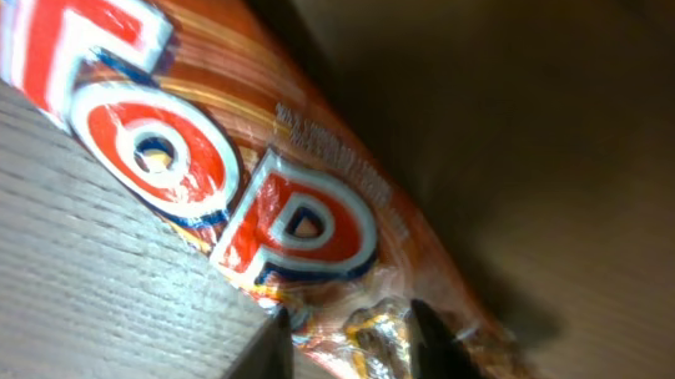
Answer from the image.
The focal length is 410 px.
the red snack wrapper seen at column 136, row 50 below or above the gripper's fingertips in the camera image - above
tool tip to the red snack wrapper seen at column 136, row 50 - 0.074 m
